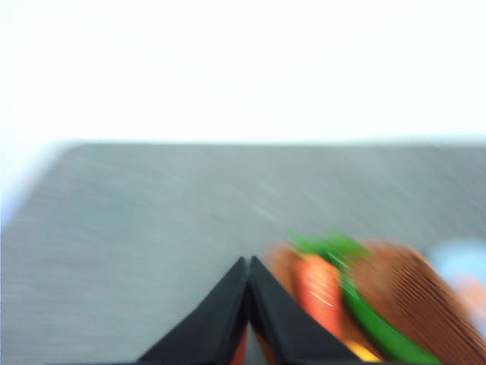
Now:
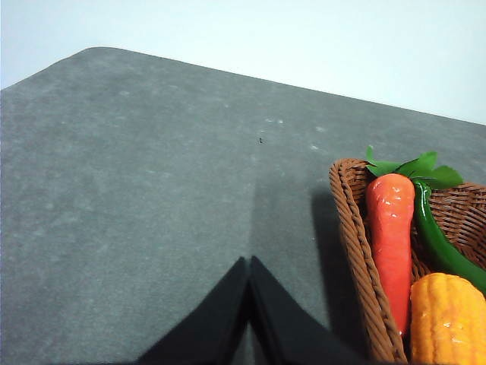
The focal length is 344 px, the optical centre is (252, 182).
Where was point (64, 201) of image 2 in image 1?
[71, 334]
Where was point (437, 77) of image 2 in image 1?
[370, 116]
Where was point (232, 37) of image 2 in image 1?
[186, 117]
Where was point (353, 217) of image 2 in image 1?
hidden
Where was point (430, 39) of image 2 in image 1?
[355, 89]
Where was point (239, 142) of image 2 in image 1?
[204, 230]
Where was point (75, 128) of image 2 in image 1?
[66, 253]
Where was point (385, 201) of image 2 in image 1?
[311, 290]
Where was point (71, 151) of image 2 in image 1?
[67, 281]
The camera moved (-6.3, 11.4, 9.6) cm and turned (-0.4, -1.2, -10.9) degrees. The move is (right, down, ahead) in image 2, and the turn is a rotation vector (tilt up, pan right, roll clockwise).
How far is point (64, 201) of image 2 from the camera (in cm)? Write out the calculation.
Match in image 1: (71, 334)
Lens distortion: small
With the camera's turn undone = (71, 334) rotated by (0.4, 1.2, 10.9) degrees = (56, 294)
Shift in y = 294 - 201 = 93 px
Pixels from centre = 294 - 182 = 112 px
Depth = (focal length × move down - pixels from centre × move ahead) / shift = (344 × 11.4 - 112 × 9.6) / 93 = (3921.6 - 1075.2) / 93 = 2846.4 / 93 = 30.6 cm
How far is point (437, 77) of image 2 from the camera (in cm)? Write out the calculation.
Match in image 1: (370, 116)
Lens distortion: small
With the camera's turn undone = (370, 116) rotated by (0.4, 1.2, 10.9) degrees = (389, 137)
Shift in y = 137 - 77 = 60 px
Pixels from centre = 137 - 182 = -45 px
Depth = (focal length × move down - pixels from centre × move ahead) / shift = (344 × 11.4 - (-45) × 9.6) / 60 = (3921.6 - (-432)) / 60 = 4353.6 / 60 = 72.6 cm
